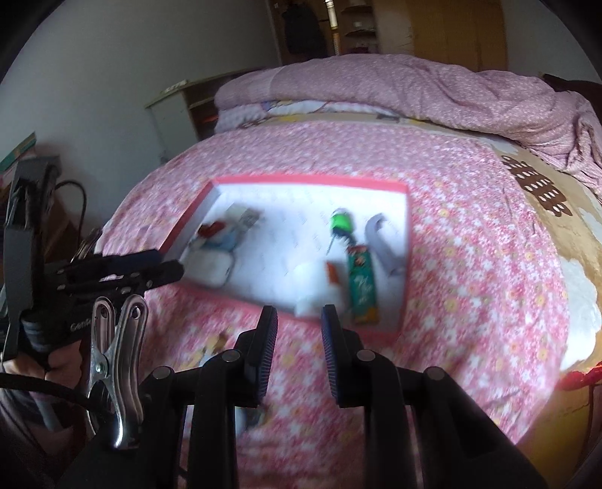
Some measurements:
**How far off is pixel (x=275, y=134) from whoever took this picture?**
I'd estimate 0.537 meters.

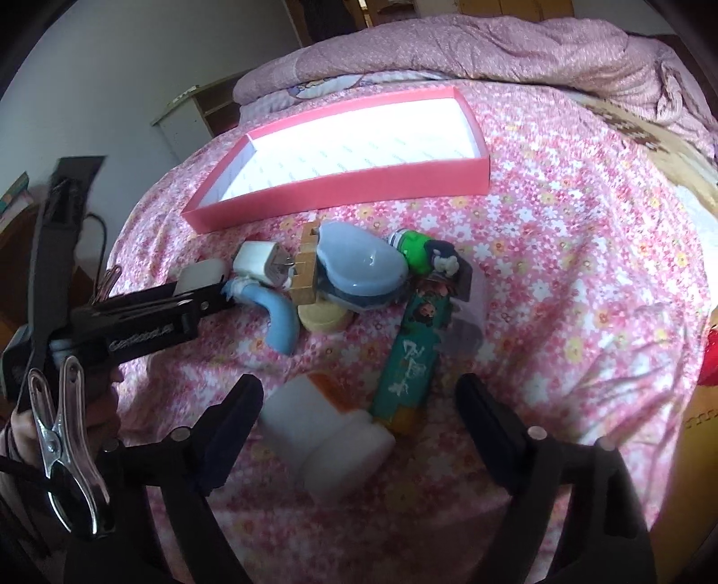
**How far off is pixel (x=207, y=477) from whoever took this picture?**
I'd estimate 0.055 meters.

